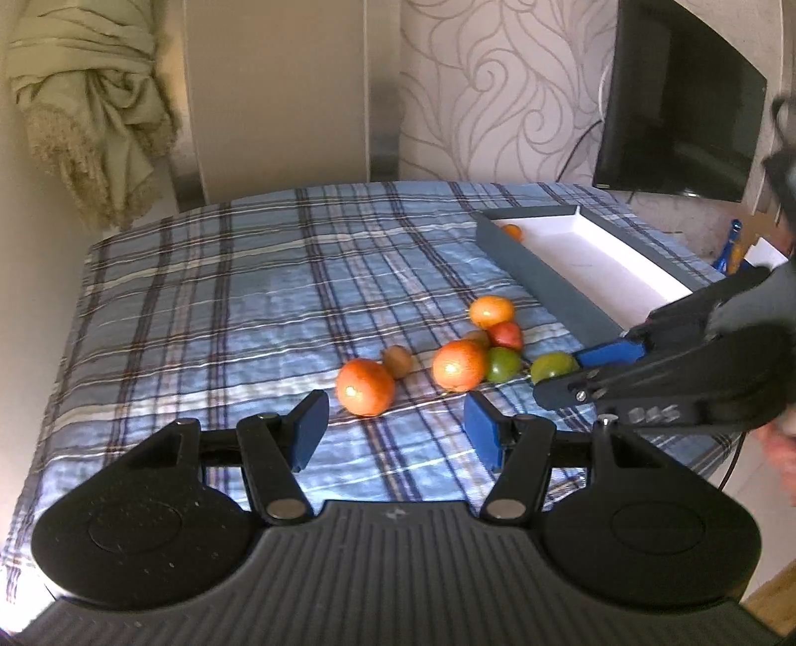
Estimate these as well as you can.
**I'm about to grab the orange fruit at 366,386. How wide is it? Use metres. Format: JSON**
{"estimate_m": 0.039}

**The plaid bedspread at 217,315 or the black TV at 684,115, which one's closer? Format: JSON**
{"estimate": "plaid bedspread"}

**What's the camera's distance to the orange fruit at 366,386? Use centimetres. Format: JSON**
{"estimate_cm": 23.1}

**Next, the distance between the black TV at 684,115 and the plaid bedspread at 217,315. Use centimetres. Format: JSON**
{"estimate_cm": 111.3}

